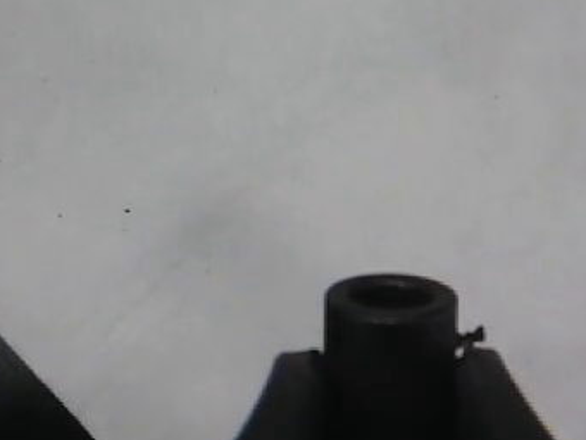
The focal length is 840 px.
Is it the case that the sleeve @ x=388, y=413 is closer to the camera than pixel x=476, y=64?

Yes.

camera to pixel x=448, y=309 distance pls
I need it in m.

Its depth is about 0.108 m.

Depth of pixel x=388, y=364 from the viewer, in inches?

Pixel x=388, y=364 sits about 4.1 in away.

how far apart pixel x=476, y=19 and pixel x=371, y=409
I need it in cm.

Roughly 23.0 cm.

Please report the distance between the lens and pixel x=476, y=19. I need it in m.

It's about 0.306 m away.

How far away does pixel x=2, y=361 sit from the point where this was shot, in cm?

Around 32.4 cm.

